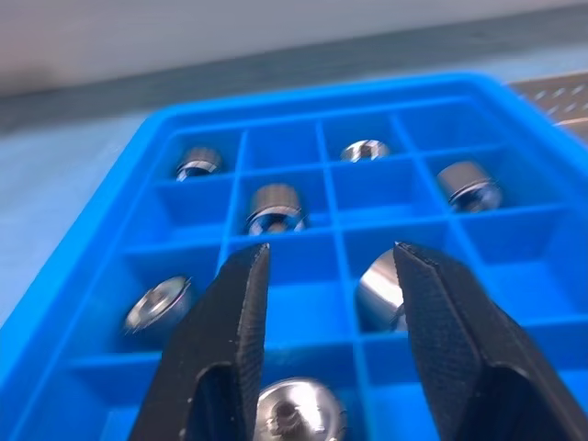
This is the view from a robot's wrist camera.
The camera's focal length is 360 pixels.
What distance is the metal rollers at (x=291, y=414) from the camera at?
0.114 m.
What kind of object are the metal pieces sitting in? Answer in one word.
Tray
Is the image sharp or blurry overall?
Somewhat blurry
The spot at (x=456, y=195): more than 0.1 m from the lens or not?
Yes.
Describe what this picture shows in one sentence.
Two dark gripper fingers reach over a blue tray divided into compartments, several of which hold shiny metal cylindrical parts.
